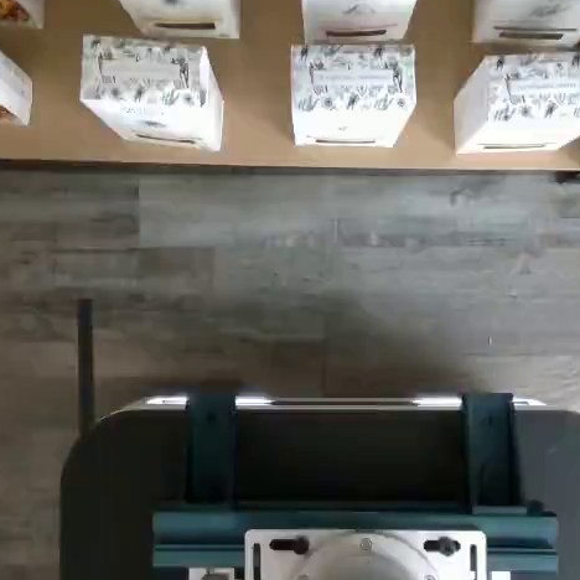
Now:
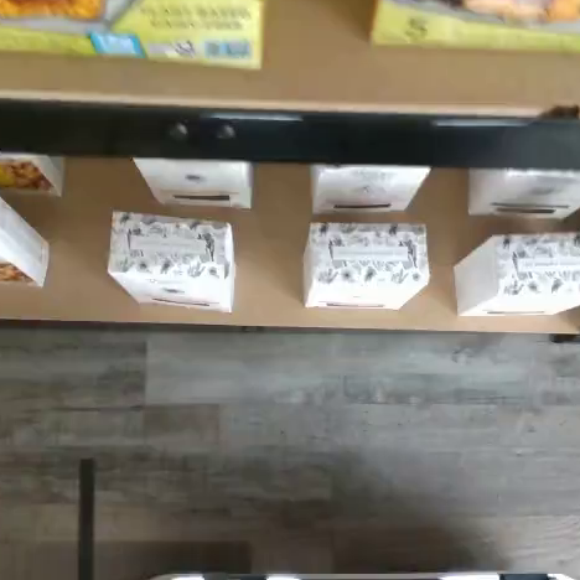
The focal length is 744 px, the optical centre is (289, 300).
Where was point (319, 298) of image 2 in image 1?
[304, 131]
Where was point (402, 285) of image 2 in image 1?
[387, 113]
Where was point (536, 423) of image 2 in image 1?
[533, 265]
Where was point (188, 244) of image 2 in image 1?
[162, 69]
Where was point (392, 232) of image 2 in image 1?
[377, 54]
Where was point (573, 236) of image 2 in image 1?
[572, 55]
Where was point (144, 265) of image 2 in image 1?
[116, 92]
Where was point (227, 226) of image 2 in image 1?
[202, 49]
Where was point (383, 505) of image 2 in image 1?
[375, 345]
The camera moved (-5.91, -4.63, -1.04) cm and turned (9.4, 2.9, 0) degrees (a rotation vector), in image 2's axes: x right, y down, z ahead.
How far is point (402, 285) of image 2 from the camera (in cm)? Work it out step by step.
Match in image 1: (387, 113)
Lens distortion: small
Without the rotation = (387, 113) rotated by (-9.4, -2.9, 0) degrees = (347, 239)
Parallax in x = 347 - 402 = -55 px
Pixels from centre = 347 - 289 = 58 px
Depth = (focal length * move right - pixels from centre * move ahead) / parallax = (744 * (-5.91) - 58 * (-1.04)) / (-55) = (-4397.04 - (-60.32)) / (-55) = -4336.72 / (-55) = 78.8 cm
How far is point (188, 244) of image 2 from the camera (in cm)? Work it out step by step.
Match in image 1: (162, 69)
Lens distortion: small
Without the rotation = (162, 69) rotated by (-9.4, -2.9, 0) degrees = (128, 196)
Parallax in x = 128 - 188 = -60 px
Pixels from centre = 128 - 289 = -161 px
Depth = (focal length * move right - pixels from centre * move ahead) / parallax = (744 * (-5.91) - (-161) * (-1.04)) / (-60) = (-4397.04 - 167.44) / (-60) = -4564.48 / (-60) = 76.1 cm
